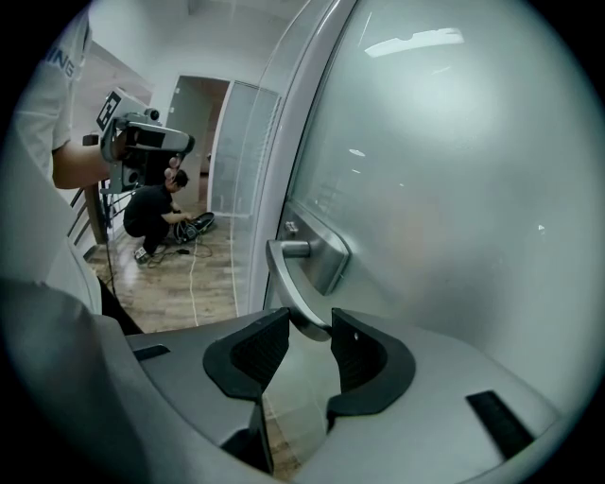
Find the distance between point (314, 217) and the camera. 0.189 metres
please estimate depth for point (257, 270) 0.295 metres
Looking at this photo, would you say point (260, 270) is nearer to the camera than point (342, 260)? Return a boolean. false
